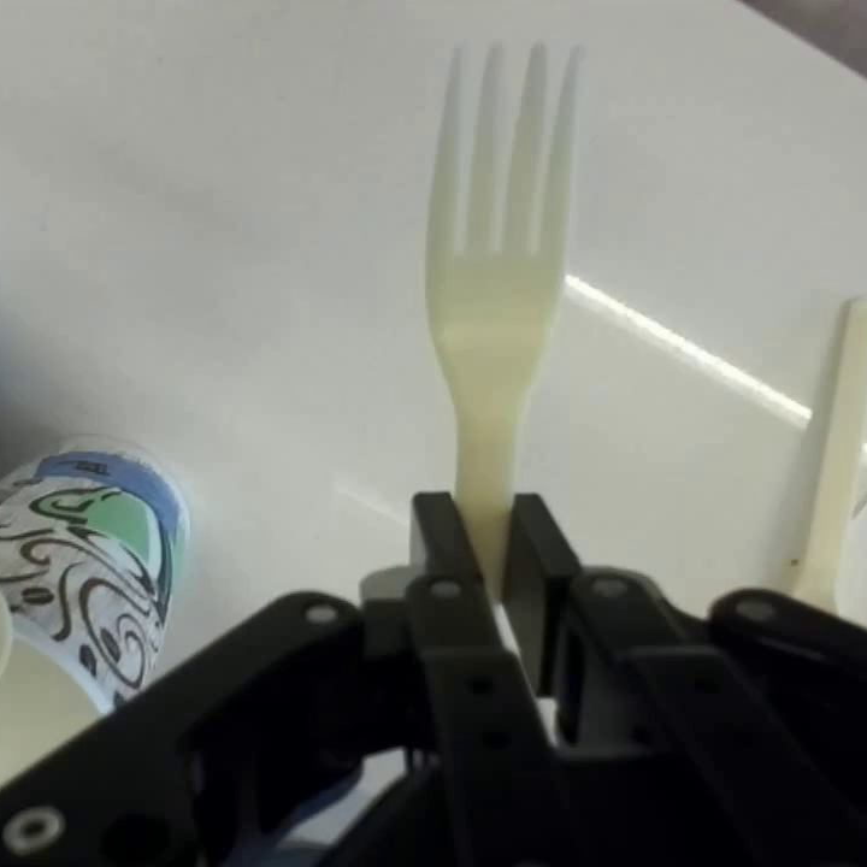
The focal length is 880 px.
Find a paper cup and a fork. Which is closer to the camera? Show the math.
Paper cup: at (75, 531), depth ≈ 22.8 cm
Fork: at (503, 320), depth ≈ 18.5 cm
Depths: 18.5 < 22.8
Answer: fork
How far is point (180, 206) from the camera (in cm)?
25.9
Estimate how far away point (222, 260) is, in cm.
26.4
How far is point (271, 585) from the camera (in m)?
0.307
